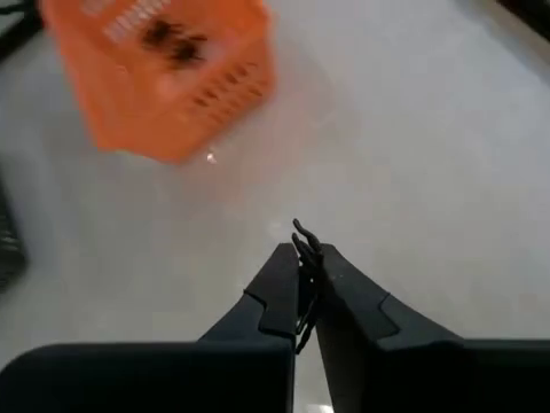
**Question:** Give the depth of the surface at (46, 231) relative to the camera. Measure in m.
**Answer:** 0.267 m

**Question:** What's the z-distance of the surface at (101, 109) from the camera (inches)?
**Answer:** 8.7 in

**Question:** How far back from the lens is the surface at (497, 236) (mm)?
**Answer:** 171 mm

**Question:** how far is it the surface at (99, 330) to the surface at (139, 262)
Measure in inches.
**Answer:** 1.9 in

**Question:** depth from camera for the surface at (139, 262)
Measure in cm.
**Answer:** 23.3 cm

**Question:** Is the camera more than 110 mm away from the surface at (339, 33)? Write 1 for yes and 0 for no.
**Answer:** 1

